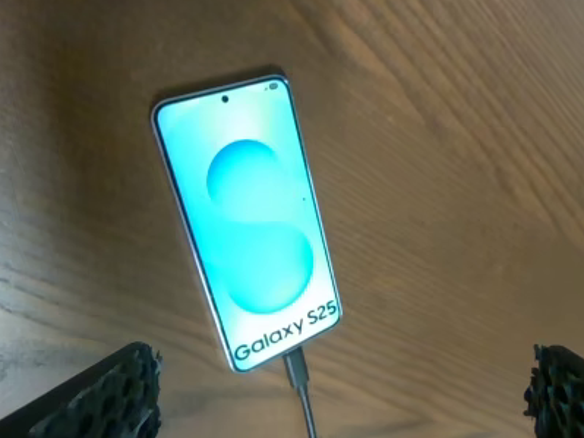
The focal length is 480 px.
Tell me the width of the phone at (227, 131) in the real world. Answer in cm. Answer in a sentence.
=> The phone at (227, 131) is approximately 6.8 centimeters in width.
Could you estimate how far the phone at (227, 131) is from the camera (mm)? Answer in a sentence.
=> The phone at (227, 131) is at a depth of 226 millimeters.
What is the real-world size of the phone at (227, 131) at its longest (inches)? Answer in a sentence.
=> The longest side of the phone at (227, 131) is approximately 5.7 inches.
